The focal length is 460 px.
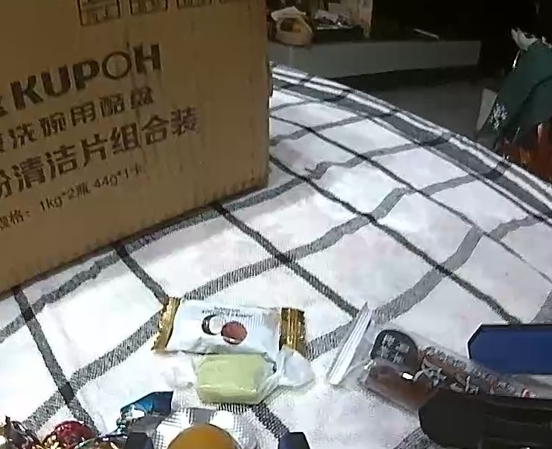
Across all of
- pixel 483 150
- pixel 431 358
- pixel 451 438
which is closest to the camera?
pixel 451 438

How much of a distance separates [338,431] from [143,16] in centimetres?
17.8

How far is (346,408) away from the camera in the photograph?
15.0 cm

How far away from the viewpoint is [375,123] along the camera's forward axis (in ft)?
1.209

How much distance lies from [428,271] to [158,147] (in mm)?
141

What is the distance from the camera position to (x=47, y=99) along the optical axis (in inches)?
6.43

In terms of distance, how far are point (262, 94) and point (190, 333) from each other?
0.428ft

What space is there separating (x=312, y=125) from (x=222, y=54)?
0.528 feet

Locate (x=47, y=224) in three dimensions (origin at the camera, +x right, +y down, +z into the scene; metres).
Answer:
(-0.101, -0.004, 0.187)

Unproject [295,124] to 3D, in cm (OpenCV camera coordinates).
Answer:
(1.7, -8.0, 35.8)

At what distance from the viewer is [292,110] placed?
386mm

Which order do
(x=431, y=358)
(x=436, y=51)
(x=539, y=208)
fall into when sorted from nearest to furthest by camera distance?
1. (x=431, y=358)
2. (x=539, y=208)
3. (x=436, y=51)

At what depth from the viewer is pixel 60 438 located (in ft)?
0.407

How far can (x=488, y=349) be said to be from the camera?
0.148 m

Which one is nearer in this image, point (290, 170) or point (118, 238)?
point (118, 238)

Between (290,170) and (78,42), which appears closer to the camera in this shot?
(78,42)

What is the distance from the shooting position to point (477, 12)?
3135 mm

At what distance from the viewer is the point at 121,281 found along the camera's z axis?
20.2 centimetres

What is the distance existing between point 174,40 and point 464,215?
18.5cm

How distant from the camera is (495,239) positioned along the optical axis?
0.799ft

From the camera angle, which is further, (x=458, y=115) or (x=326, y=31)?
(x=458, y=115)

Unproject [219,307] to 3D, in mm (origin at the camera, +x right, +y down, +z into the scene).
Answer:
(-22, 32, 174)

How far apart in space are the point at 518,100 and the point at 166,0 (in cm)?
44.7
